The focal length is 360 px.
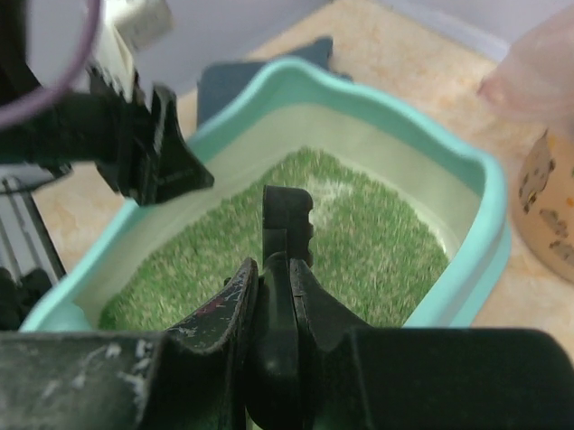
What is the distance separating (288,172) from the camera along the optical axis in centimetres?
49.9

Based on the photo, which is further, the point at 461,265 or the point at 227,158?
the point at 227,158

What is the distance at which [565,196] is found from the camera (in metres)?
0.312

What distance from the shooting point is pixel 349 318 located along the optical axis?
8.5 cm

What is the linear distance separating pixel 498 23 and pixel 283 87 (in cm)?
39.8

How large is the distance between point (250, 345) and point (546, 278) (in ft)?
1.401

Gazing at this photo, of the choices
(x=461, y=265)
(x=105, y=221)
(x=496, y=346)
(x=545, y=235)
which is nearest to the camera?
(x=496, y=346)

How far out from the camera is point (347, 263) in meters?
0.418

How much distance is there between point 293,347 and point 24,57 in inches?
9.09

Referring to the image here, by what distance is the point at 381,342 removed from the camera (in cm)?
3.4

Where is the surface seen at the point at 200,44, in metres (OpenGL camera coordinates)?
(-0.160, 0.314, -0.649)

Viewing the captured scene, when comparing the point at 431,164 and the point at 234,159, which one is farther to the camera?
the point at 234,159

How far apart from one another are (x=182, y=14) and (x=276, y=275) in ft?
2.006

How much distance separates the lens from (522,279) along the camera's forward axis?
0.391 metres

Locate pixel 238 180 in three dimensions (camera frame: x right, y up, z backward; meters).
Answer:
(-0.066, 0.047, -0.480)

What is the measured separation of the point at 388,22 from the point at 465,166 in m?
0.448

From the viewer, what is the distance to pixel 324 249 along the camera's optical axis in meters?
0.430

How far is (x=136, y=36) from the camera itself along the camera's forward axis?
0.240 m

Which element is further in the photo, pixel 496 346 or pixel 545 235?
pixel 545 235

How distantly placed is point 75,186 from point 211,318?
577 millimetres

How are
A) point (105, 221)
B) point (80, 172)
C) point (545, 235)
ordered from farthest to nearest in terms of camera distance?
point (80, 172)
point (105, 221)
point (545, 235)

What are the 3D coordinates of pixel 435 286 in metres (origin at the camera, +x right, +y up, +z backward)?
(0.106, -0.051, -0.251)

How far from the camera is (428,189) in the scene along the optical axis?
1.352ft
